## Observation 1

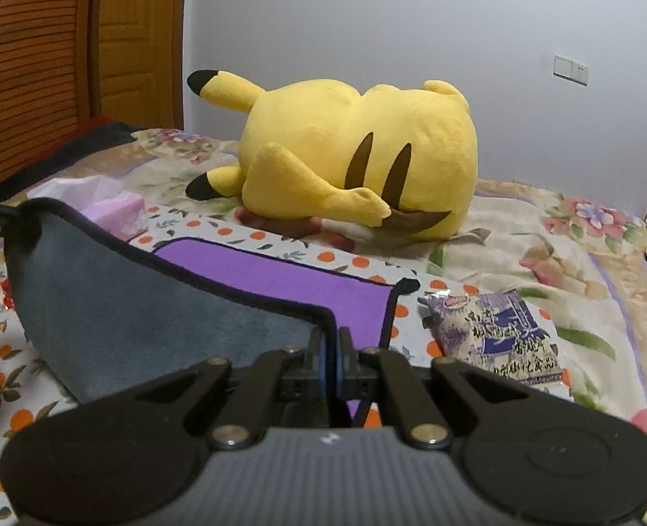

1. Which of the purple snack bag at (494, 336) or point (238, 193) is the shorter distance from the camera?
purple snack bag at (494, 336)
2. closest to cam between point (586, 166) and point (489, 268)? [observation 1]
point (489, 268)
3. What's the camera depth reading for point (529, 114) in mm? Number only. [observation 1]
1128
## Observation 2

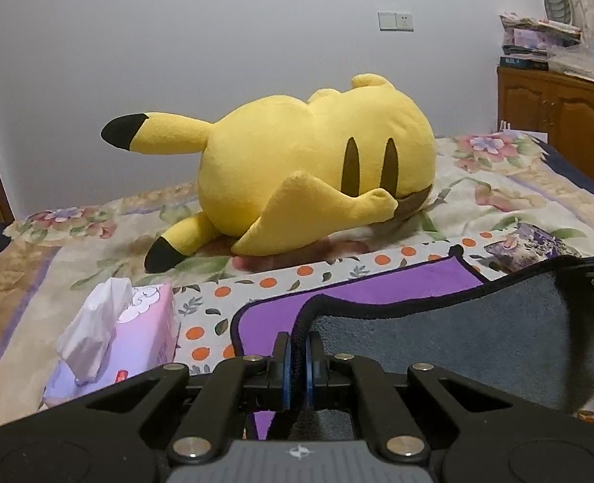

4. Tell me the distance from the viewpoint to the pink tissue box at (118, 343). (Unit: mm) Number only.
264
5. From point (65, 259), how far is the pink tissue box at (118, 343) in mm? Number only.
394
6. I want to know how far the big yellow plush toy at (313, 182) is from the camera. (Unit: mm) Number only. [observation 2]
418
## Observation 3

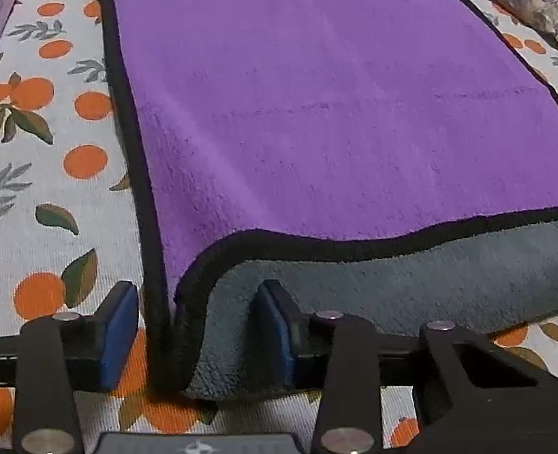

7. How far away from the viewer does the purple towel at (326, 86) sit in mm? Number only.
266
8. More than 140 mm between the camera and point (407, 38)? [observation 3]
Yes
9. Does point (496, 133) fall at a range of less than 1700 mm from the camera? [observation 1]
Yes
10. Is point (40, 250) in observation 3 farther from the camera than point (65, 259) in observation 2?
No
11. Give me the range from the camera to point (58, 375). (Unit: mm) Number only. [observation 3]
75
